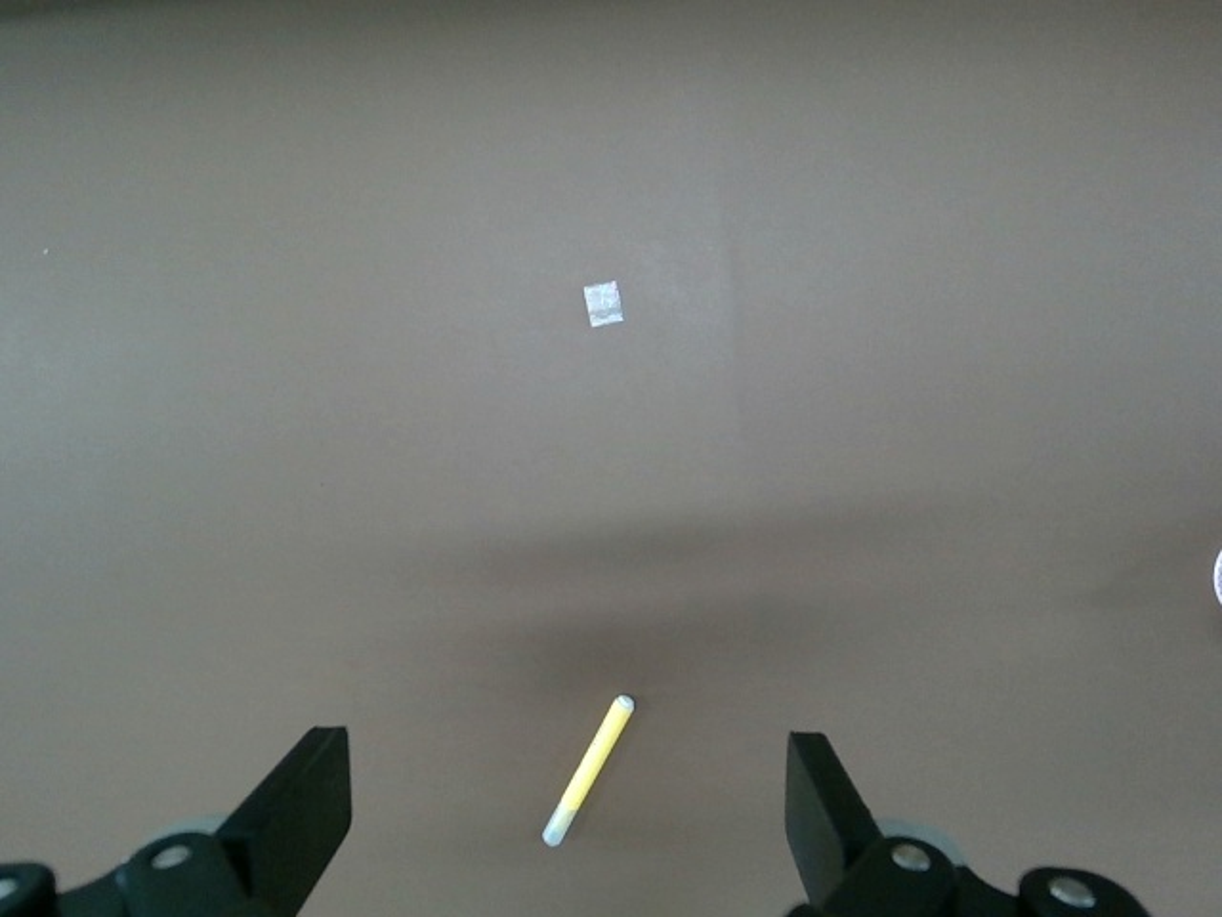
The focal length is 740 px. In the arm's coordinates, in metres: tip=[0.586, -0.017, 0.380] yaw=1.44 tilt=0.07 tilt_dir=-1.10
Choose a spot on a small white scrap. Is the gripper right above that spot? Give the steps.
Small white scrap: pixel (604, 306)
Where the gripper would land: (634, 483)
Offset right in the picture ≈ -0.021 m
Offset up in the picture ≈ 0.128 m
Picture right, in the arm's axes = (cos(yaw), sin(yaw)) = (cos(1.44), sin(1.44)) = (0.130, 0.991)
Picture up, in the arm's axes = (-sin(yaw), cos(yaw)) = (-0.991, 0.130)
Move = offset right × picture right + offset up × picture up = -0.021 × (0.130, 0.991) + 0.128 × (-0.991, 0.130) = (-0.130, -0.004) m
New position = tip + move = (0.586, -0.017) + (-0.130, -0.004) = (0.456, -0.021) m
Length of the move = √((-0.130)² + (-0.004)²) = 0.130 m
Lined up (within 0.02 m)? 0.130 ≥ 0.02, so no
